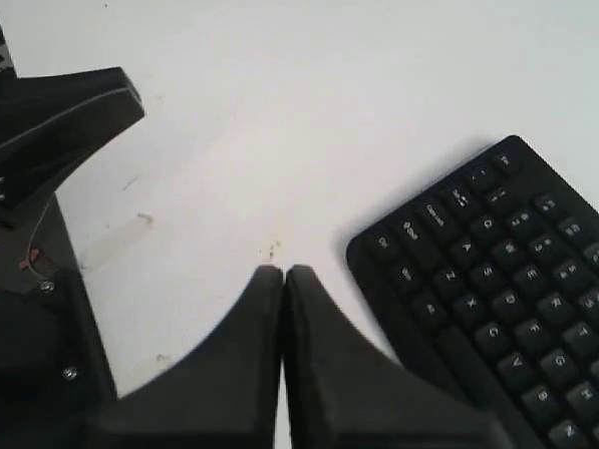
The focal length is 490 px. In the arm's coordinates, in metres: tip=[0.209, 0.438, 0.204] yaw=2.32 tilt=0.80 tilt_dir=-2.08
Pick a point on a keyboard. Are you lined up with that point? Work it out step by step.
Keyboard: at (477, 276)
Where the gripper would land if lowered vertically: (376, 369)
Gap right in the picture ≈ 0.065 m
Gap up in the picture ≈ 0.052 m
Picture right, in the arm's axes = (cos(yaw), sin(yaw)) = (cos(2.32), sin(2.32)) = (-0.681, 0.732)
Picture up, in the arm's axes = (-sin(yaw), cos(yaw)) = (-0.732, -0.681)
Move = gap right × picture right + gap up × picture up = 0.065 × (-0.681, 0.732) + 0.052 × (-0.732, -0.681) = (-0.082, 0.012) m
Target = tip + move = (0.209, 0.438) + (-0.082, 0.012) = (0.127, 0.450) m
Length of the move = √((-0.082)² + 0.012²) = 0.083 m
Lined up (within 0.02 m)? 0.083 ≥ 0.02, so no
